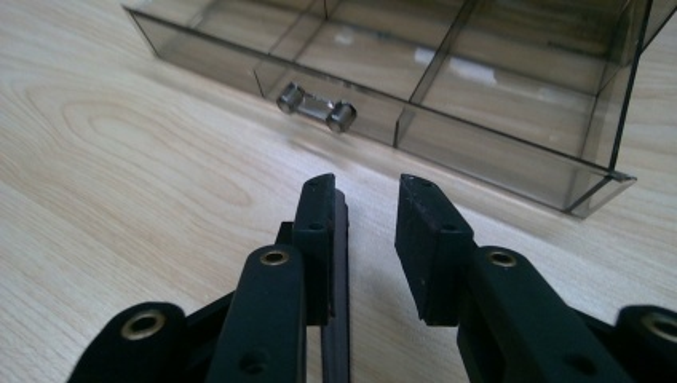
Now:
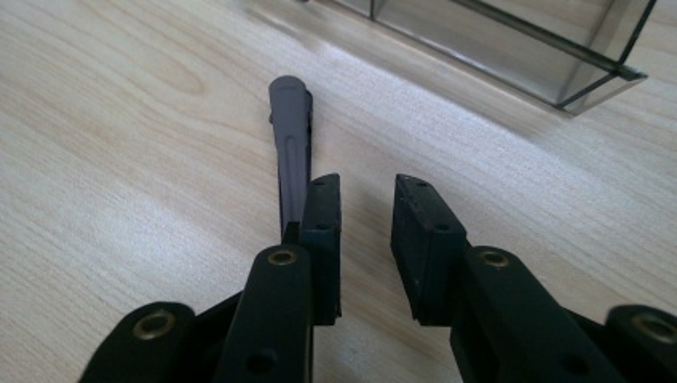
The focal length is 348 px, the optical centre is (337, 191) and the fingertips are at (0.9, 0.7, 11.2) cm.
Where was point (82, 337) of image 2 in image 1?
out of view
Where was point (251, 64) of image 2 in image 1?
[293, 182]
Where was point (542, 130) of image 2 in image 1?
[556, 232]
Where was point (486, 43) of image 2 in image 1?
[492, 163]
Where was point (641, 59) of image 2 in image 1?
[627, 170]
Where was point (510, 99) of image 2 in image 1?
[522, 207]
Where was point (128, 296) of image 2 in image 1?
out of view
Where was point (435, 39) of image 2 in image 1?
[449, 160]
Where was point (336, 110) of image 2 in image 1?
[367, 218]
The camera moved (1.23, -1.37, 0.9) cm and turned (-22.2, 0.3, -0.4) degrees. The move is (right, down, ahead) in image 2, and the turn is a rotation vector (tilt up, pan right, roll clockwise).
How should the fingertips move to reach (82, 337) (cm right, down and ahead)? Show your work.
In image 1: out of view, so can't triangulate
Depth by eye ~ 11.8 cm
Right of the camera ~ -8.8 cm
Down from the camera ~ 5.0 cm
Offset = (right, down, depth) - fingertips = (-8.8, 5.0, 11.8) - (0.9, 0.7, 11.2) = (-9.7, 4.3, 0.6) cm
Is that point where the fingertips would close? no
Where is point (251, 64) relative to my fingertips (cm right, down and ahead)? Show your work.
In image 1: (293, 182)
Lens distortion: small
Corrected for the turn = (293, 182) rotated by (22.2, -0.3, 0.4) degrees = (288, 38)
Parallax in x = 288 - 251 = 37 px
Pixels from centre = 288 - 337 = -49 px
Depth = (focal length * move right - pixels from centre * move ahead) / parallax = (348 * 1.23 - (-49) * 0.9) / 37 = (428.04 - (-44.1)) / 37 = 472.14 / 37 = 12.8 cm
Right of the camera = (x - centre x) * depth / focal length = (251 - 337) * 12.8 / 348 = -3.2 cm
Down from the camera = (y - centre y) * depth / focal length = (64 - 191) * 12.8 / 348 = -4.7 cm
Offset = (right, down, depth) - fingertips = (-3.2, -4.7, 12.8) - (0.9, 0.7, 11.2) = (-4.1, -5.4, 1.6) cm
Is that point where the fingertips would close? no
